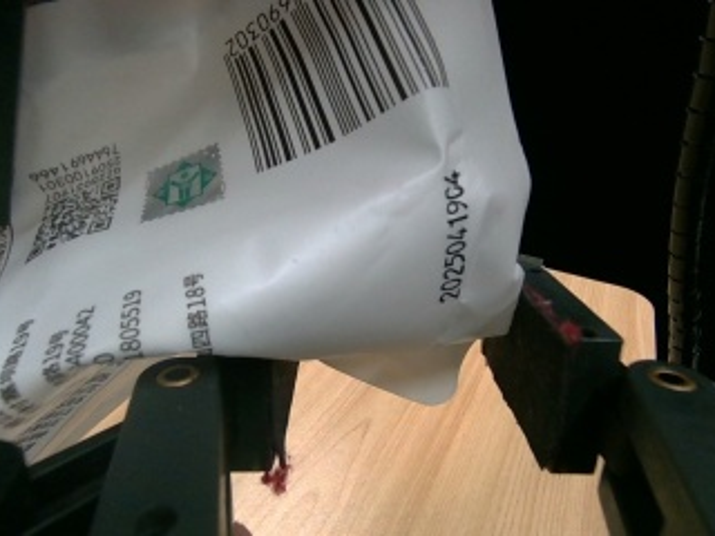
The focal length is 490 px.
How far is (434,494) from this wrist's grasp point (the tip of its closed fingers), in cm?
13.6

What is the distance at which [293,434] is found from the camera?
0.234 metres

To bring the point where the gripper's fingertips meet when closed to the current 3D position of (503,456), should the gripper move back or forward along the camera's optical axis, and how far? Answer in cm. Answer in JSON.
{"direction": "forward", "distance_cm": 11.7}

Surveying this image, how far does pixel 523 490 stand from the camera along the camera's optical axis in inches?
8.43

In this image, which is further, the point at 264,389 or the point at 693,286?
the point at 693,286

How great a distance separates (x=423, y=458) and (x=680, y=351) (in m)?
0.139

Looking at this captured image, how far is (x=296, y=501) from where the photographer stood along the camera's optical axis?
0.665ft

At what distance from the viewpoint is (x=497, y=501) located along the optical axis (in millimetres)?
209

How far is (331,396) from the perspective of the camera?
0.850 ft

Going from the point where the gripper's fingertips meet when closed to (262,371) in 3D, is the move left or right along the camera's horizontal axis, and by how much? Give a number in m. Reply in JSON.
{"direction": "left", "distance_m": 0.022}

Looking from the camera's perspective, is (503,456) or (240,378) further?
(503,456)

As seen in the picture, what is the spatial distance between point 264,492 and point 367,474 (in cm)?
4.6

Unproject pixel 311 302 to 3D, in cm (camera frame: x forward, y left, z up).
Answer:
(6.7, 0.6, -0.5)

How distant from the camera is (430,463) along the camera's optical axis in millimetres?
224

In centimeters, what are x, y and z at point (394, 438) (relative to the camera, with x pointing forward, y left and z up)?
(23.6, -1.8, -8.3)

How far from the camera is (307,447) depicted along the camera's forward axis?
228mm

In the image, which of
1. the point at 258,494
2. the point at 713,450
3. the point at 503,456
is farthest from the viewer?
the point at 503,456

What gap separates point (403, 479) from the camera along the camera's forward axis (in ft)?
0.707

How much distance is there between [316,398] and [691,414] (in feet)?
0.699

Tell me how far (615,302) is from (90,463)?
37.5cm

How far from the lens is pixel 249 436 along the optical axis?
75 mm

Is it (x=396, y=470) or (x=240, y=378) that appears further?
(x=396, y=470)

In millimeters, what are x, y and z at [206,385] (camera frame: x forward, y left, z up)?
(64, 20, -16)

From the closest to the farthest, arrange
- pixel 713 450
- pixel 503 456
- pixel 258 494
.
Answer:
1. pixel 713 450
2. pixel 258 494
3. pixel 503 456

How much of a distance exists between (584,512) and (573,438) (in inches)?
6.50

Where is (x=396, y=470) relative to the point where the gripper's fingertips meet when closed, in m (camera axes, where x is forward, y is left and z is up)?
(0.107, -0.010, -0.085)
